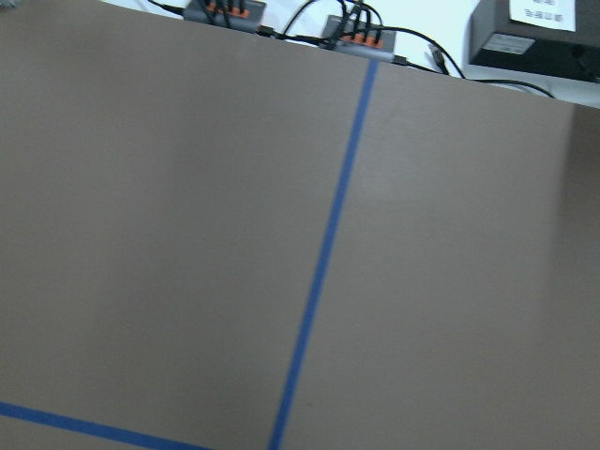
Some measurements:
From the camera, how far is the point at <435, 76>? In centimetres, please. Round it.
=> about 45 cm
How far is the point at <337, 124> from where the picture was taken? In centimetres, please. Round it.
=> about 43 cm
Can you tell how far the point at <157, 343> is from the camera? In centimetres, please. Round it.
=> about 38 cm
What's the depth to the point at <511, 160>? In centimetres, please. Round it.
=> about 43 cm
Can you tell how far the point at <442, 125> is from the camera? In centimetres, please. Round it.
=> about 44 cm
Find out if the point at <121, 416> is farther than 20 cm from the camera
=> yes
